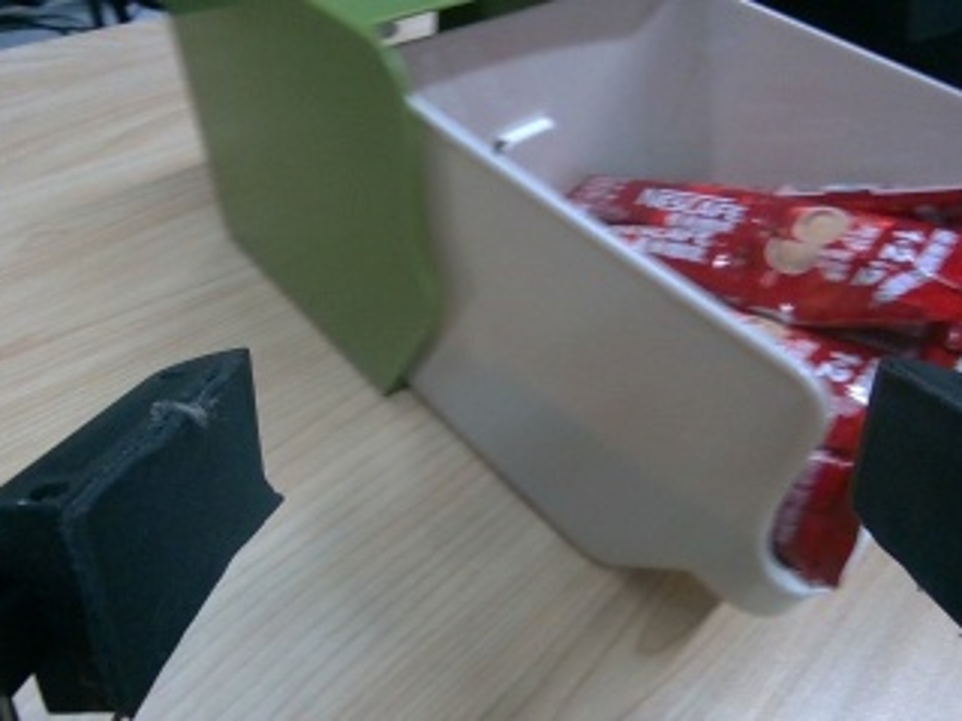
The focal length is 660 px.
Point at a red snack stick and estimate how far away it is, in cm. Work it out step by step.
Position in the image: (816, 521)
Edges: (795, 572), (850, 461)
Apparent size = √((850 - 795)² + (572 - 461)²) = 124 px
Physical size ≈ 2.6 cm
Depth = focal length · physical size / apparent size = 660 · 2.6 / 124 = 13.8 cm
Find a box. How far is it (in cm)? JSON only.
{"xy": [638, 413], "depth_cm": 14.2}
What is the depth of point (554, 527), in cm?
20.8
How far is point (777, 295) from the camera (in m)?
0.184
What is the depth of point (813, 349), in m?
0.173
